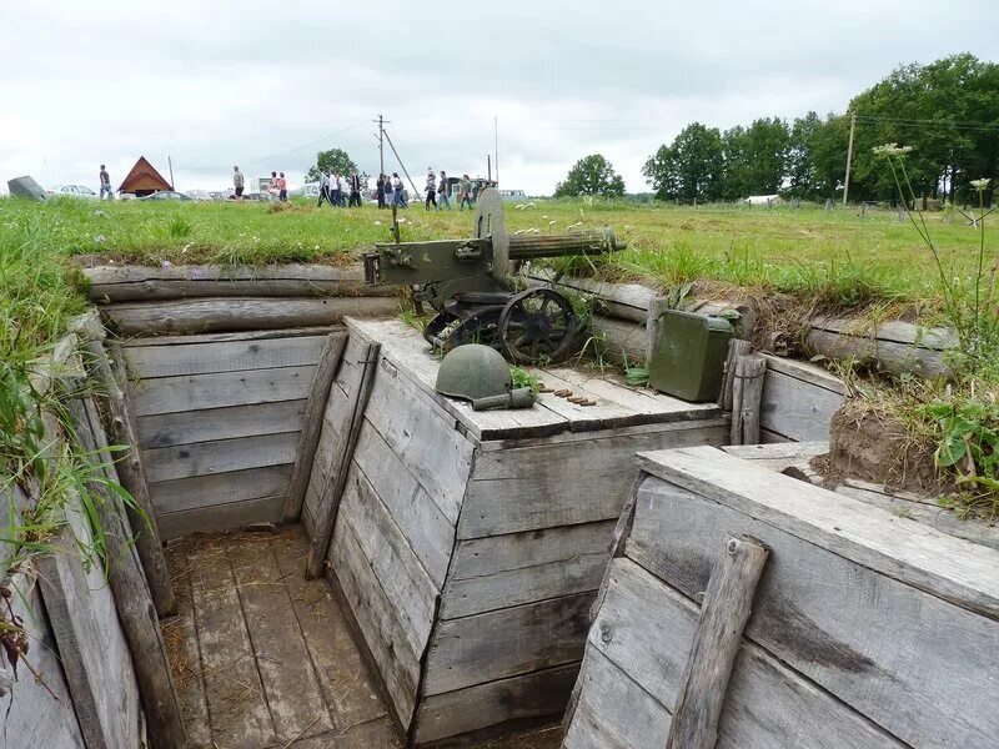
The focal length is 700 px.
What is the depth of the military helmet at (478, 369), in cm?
320.7
